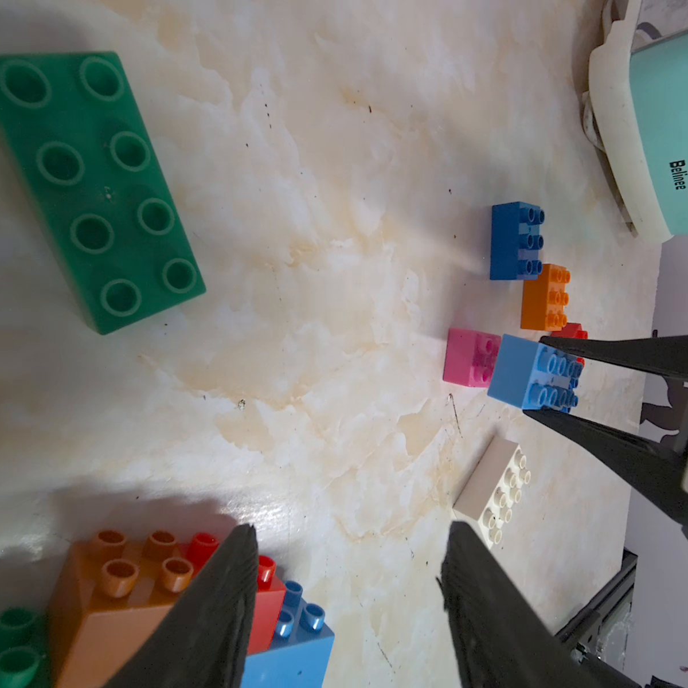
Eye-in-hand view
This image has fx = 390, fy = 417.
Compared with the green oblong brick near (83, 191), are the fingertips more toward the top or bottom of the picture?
Bottom.
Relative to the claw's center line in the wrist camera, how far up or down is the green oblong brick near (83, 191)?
7.4 centimeters up.
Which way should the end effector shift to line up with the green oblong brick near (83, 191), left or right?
Left.
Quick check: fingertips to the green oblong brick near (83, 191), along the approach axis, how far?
Around 3.7 centimeters.
